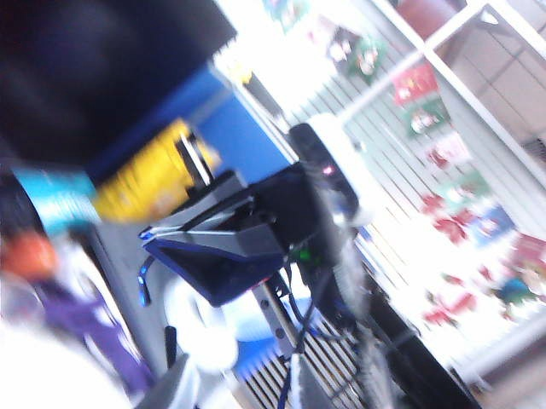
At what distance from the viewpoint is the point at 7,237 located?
63.4cm

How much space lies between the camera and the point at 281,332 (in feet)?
0.803

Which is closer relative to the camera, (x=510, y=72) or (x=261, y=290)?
(x=261, y=290)

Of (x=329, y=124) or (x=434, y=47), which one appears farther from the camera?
(x=434, y=47)

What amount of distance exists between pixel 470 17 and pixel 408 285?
5.144ft

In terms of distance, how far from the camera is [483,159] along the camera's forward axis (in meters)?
2.024

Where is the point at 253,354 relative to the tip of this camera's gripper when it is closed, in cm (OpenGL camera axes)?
(-5.5, -32.2, -84.5)

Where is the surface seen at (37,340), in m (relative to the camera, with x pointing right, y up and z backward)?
(-0.357, -0.199, -0.572)

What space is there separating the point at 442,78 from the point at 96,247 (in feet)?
6.598

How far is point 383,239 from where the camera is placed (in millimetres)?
2074

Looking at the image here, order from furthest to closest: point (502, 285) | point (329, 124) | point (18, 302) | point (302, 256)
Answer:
point (502, 285) → point (18, 302) → point (302, 256) → point (329, 124)

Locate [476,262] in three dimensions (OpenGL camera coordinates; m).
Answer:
(0.990, -0.290, -1.966)

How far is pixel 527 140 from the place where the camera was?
325.5cm

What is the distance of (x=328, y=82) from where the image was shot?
2246 mm

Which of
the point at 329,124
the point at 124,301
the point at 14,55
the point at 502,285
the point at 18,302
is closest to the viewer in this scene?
the point at 329,124

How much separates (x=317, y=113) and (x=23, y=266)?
186.0cm

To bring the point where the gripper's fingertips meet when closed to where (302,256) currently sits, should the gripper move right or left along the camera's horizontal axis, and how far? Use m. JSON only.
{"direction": "right", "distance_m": 0.029}

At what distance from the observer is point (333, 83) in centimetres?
224.1

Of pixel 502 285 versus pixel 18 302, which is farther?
pixel 502 285

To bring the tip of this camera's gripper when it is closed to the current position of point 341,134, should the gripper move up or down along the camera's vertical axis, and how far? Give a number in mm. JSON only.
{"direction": "up", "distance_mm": 82}

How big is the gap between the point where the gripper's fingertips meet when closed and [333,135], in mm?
170

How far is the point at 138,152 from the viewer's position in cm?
93.1

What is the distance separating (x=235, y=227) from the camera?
0.254 meters

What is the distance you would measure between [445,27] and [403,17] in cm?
24.3

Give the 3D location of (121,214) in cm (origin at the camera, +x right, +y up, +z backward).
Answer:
(-35.2, -2.0, -86.3)

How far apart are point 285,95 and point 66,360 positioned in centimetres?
195.3

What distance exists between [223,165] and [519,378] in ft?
10.767
